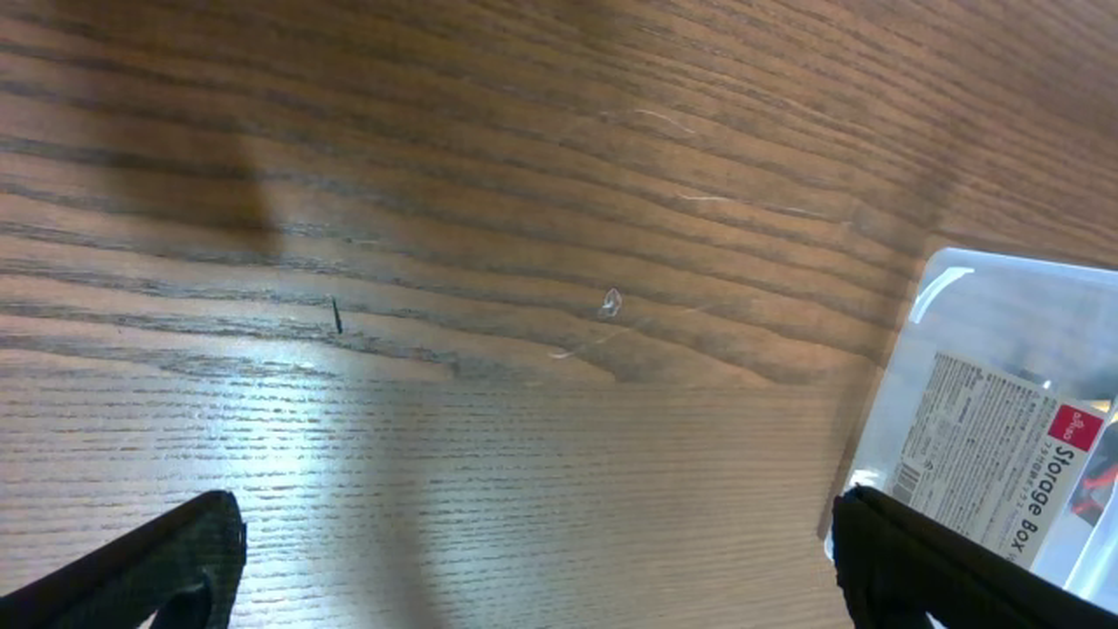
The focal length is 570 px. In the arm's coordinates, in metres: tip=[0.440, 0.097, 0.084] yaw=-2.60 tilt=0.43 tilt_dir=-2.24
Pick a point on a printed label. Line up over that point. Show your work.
Printed label: at (1000, 442)
Spot straight below the gripper: (441, 338)
Gap right in the image ≈ 0.192 m
Gap up in the image ≈ -0.046 m
Image right, in the arm's axes = (cos(yaw), sin(yaw)) = (cos(-2.60), sin(-2.60)) = (-0.857, -0.516)
Image up, in the arm's axes = (-sin(yaw), cos(yaw)) = (0.516, -0.857)
Move = gap right × image right + gap up × image up = 0.192 × (-0.857, -0.516) + (-0.046) × (0.516, -0.857) = (-0.188, -0.060) m
Target = tip + move = (0.440, 0.097) + (-0.188, -0.060) = (0.252, 0.037) m
Length of the move = √((-0.188)² + (-0.060)²) = 0.197 m
Lined up before the move (within 0.02 m)? 0.197 ≥ 0.02, so no
